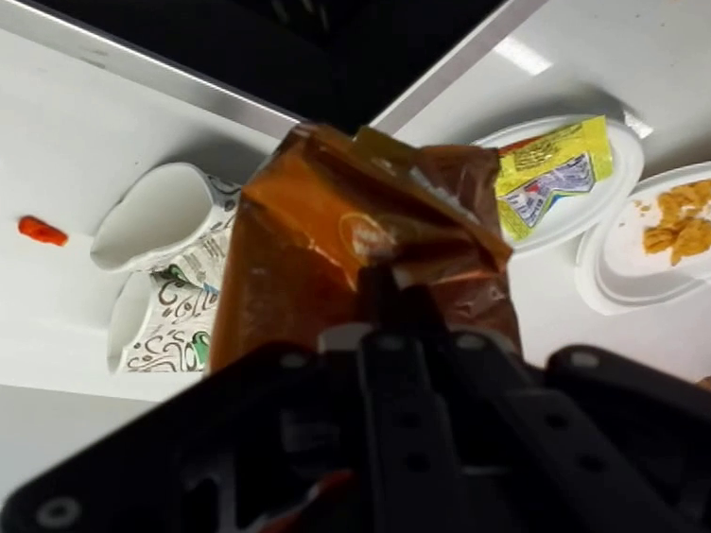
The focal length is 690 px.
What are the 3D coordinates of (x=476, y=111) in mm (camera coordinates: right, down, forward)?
(65, -85, 388)

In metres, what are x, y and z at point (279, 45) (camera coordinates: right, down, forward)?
(-0.037, -0.106, 0.328)

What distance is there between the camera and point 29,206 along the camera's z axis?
1.206 ft

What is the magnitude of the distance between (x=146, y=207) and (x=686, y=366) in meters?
0.717

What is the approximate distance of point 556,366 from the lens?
127 mm

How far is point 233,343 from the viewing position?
16.0 centimetres

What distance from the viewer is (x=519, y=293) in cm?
60.1

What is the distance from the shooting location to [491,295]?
166mm

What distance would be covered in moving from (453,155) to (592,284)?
404 millimetres

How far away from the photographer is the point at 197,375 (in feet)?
1.929

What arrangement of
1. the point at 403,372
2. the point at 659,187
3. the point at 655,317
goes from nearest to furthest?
the point at 403,372, the point at 659,187, the point at 655,317

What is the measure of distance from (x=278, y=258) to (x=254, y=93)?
19.6 centimetres

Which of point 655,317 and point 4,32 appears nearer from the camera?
point 4,32

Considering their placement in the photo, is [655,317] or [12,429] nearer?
[12,429]

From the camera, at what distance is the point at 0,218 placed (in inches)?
14.61

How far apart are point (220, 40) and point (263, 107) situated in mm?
44

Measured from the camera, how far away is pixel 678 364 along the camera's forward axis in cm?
85.4

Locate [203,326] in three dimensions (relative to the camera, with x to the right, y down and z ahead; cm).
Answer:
(-10.3, 4.1, 46.1)

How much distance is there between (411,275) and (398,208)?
1.7 cm

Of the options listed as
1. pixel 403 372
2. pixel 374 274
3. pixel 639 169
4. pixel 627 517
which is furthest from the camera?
pixel 639 169

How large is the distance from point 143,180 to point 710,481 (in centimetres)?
31.3

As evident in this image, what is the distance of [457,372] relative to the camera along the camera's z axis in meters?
0.122

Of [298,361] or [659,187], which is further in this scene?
[659,187]
